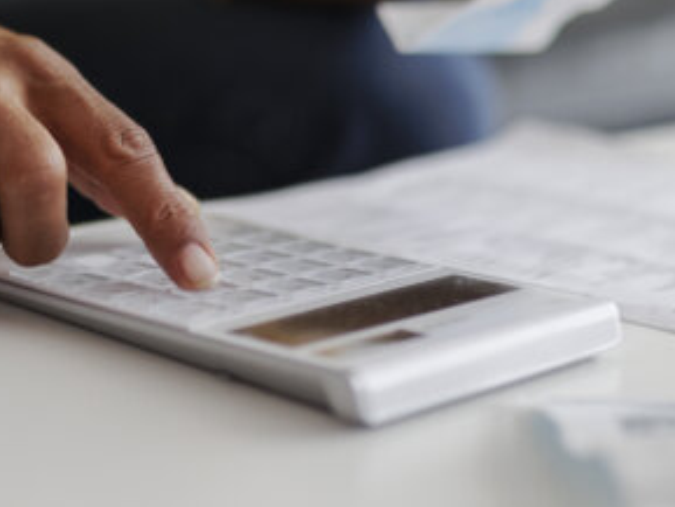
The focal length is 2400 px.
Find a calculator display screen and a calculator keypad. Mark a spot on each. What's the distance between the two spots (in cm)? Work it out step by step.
Calculator display screen: at (374, 309), depth ≈ 62.8 cm
Calculator keypad: at (241, 269), depth ≈ 68.0 cm
Difference across the image ≈ 3.6 cm
Depth difference = 68.0 - 62.8 = 5.2 cm
Total distance = √(difference across the image² + depth difference²) = √(3.6² + 5.2²) = 6.3 cm
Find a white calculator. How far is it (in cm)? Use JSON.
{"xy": [314, 316], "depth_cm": 62.6}
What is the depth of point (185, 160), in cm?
96.2
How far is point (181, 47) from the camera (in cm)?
97.6
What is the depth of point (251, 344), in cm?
60.6
